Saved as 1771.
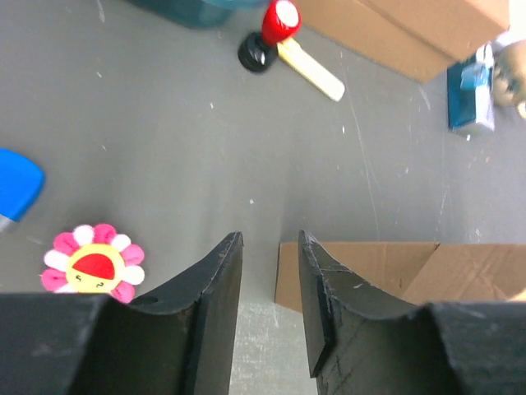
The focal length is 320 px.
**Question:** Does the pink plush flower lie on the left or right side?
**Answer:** left

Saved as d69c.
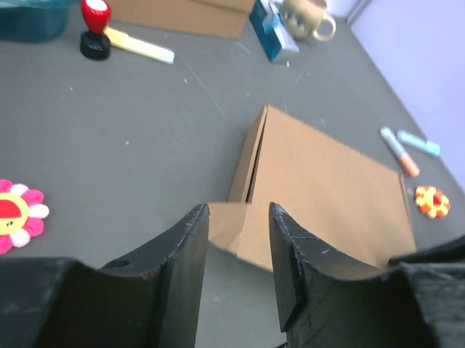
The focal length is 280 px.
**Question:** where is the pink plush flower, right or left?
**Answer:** left

